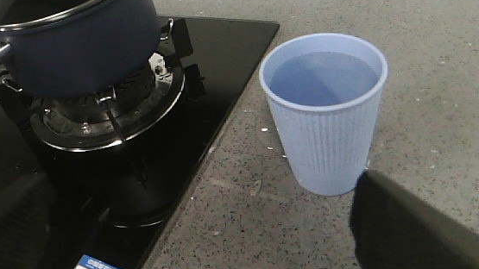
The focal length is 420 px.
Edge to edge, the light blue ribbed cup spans 74 millimeters.
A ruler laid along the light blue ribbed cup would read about 116 millimeters.
